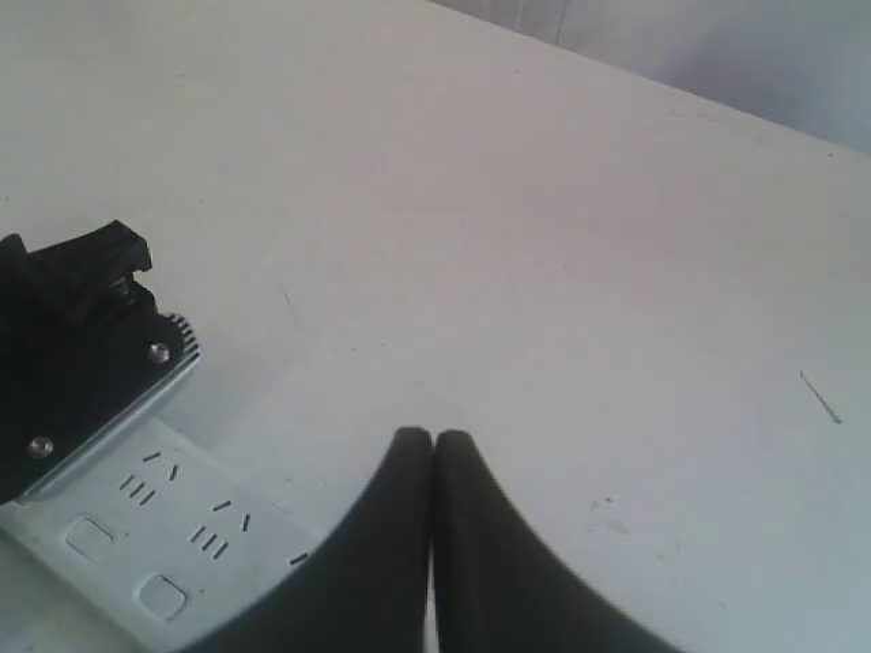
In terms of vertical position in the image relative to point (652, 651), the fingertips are further up.
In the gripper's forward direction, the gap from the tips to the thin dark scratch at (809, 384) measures 21.2 centimetres.
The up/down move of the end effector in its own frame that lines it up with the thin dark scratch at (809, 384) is 9.5 centimetres down.
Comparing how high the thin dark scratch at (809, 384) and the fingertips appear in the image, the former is higher.
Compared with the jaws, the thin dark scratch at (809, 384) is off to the right.
